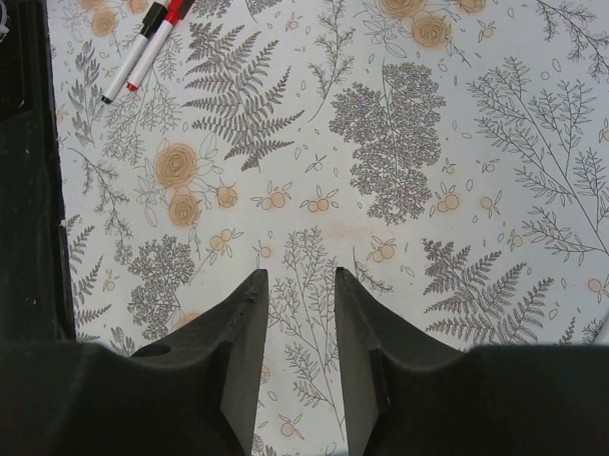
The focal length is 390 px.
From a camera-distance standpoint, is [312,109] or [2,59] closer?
[312,109]

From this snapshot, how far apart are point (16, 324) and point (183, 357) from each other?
0.37 m

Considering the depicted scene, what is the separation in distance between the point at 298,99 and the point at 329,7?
0.09m

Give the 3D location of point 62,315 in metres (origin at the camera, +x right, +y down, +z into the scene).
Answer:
(-0.210, 0.076, 0.339)

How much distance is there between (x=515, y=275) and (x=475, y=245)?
0.03 metres

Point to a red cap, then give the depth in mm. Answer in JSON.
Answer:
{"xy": [179, 2], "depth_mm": 352}

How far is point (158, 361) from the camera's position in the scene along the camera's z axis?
66 millimetres

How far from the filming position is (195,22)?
36.0 centimetres

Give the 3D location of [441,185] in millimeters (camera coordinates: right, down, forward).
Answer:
(102, -32, 292)

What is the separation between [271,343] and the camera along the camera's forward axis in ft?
0.98

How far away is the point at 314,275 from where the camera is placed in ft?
0.98

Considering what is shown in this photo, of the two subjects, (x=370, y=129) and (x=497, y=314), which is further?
(x=370, y=129)

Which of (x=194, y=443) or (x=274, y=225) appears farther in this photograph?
(x=274, y=225)

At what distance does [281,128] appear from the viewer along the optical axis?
325 millimetres

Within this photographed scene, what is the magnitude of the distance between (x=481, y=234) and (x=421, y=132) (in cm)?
8.9

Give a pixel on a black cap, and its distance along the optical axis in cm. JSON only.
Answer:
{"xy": [152, 14], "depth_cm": 35.7}

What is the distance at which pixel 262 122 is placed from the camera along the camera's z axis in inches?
12.97

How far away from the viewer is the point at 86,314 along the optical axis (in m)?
0.33

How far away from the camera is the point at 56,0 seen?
15.67 inches
